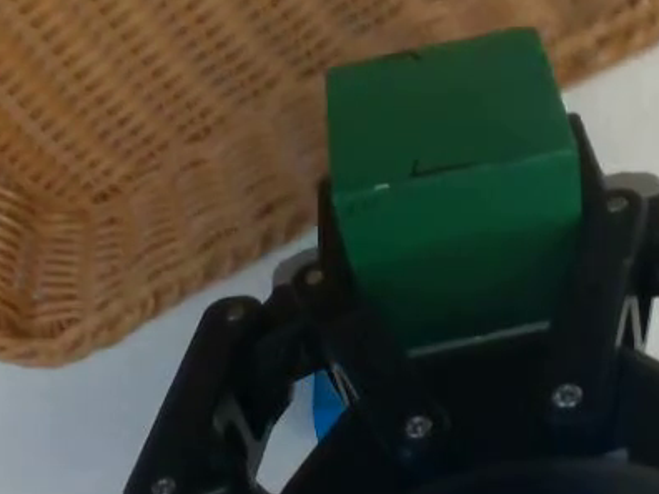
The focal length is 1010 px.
point 107,429 z-depth - 0.49 meters
point 64,107 range from camera - 0.37 meters
distance from camera to point 638,95 - 0.38 meters
deeper of point 0,370 and point 245,24 - point 0,370
camera-to-point 127,167 distance - 0.39 meters
depth of point 611,162 - 0.40 meters
